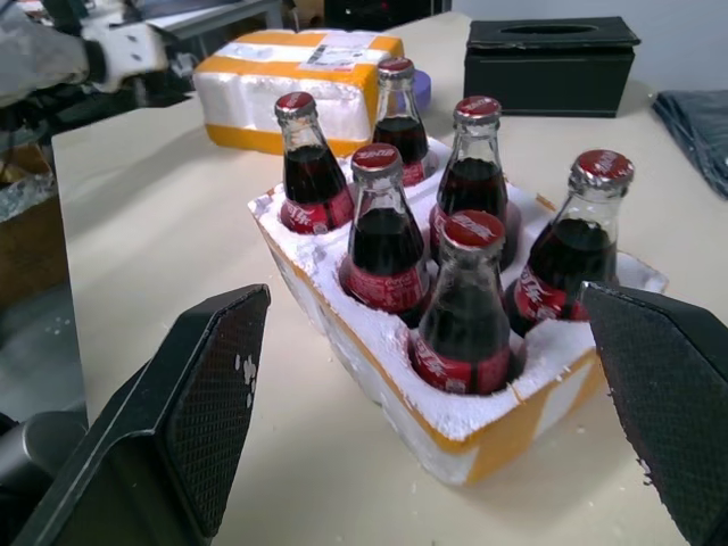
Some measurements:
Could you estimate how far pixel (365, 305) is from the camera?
Roughly 29.1 centimetres
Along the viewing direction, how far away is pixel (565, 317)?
Roughly 25.6 centimetres
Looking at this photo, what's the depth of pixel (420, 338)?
Roughly 24.3 centimetres
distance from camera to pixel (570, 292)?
Roughly 25.0 centimetres
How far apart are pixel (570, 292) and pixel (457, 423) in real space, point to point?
Roughly 9.8 centimetres
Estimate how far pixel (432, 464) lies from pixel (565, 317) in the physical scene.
Roughly 11.6 centimetres
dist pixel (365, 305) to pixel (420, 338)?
Roughly 5.8 centimetres
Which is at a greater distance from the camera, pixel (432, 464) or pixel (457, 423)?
Pixel (432, 464)
